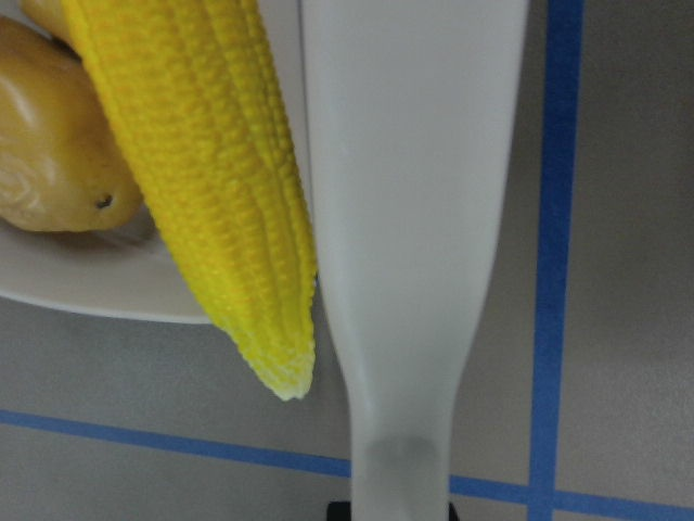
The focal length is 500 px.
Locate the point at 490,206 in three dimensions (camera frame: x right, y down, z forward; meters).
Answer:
(0.026, -0.009, 0.091)

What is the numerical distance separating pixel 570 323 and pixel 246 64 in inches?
5.68

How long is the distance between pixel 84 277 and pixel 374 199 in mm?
142

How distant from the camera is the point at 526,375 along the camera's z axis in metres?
0.192

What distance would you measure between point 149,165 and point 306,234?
0.035m

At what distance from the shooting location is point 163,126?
0.094 metres

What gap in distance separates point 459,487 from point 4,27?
240mm

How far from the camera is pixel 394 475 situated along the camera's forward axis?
0.111 metres

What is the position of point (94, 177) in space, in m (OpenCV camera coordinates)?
(-0.078, -0.025, 0.155)

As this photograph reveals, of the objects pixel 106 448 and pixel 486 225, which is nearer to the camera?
pixel 486 225

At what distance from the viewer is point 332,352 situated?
8.46 inches

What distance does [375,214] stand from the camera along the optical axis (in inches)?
3.60

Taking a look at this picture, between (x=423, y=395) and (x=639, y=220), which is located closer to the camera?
(x=423, y=395)

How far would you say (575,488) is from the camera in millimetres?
202

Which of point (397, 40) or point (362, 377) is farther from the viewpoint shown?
point (362, 377)

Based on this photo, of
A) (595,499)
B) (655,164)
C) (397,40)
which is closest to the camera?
(397,40)

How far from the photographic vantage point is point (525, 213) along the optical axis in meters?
0.171

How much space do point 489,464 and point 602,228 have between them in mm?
109

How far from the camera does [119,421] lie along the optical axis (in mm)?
271

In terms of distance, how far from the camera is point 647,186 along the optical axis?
0.157 metres

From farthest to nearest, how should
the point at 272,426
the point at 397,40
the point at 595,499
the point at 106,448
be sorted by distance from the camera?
the point at 106,448 → the point at 272,426 → the point at 595,499 → the point at 397,40

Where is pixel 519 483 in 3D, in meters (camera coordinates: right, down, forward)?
(0.072, 0.094, 0.210)
